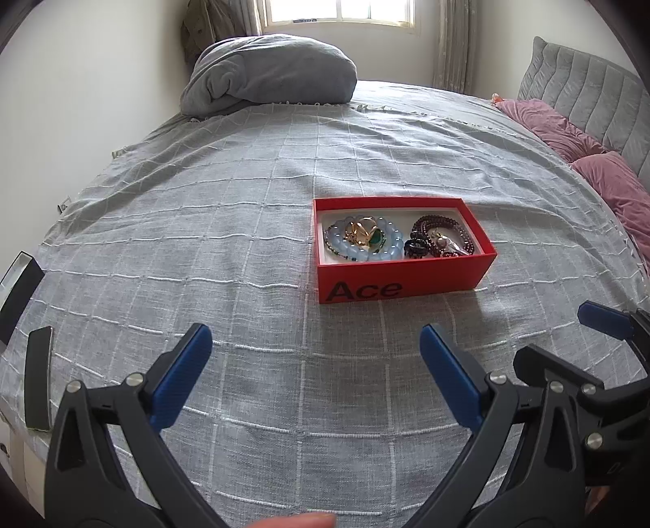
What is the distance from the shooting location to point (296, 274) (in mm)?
262

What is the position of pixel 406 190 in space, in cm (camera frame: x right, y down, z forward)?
(14.0, -10.0, 35.6)

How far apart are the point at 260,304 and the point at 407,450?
0.625 feet

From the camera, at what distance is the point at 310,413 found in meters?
0.169

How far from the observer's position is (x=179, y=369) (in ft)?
0.244

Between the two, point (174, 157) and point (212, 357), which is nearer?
point (212, 357)

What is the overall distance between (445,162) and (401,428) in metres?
0.456

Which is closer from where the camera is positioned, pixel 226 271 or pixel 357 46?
pixel 226 271

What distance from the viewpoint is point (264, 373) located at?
0.193 meters

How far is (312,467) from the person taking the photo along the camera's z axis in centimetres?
13.8

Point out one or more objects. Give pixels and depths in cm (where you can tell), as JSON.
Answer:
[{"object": "grey padded headboard", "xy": [588, 89]}, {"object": "grey checked bedspread", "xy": [228, 252], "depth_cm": 28.8}, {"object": "red box", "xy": [401, 280], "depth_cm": 21.4}, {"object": "folded grey duvet", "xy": [267, 73], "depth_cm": 60.2}, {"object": "pale blue bead bracelet", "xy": [389, 240]}, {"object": "window", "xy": [341, 12]}]

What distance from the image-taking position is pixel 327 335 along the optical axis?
216mm

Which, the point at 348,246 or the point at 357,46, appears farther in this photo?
the point at 357,46

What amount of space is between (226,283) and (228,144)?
388mm

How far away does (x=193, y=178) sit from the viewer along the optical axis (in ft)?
1.362

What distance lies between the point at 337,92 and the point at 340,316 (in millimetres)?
740

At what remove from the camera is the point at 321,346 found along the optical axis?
0.686ft

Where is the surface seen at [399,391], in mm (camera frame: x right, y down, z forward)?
(70, 112, 176)
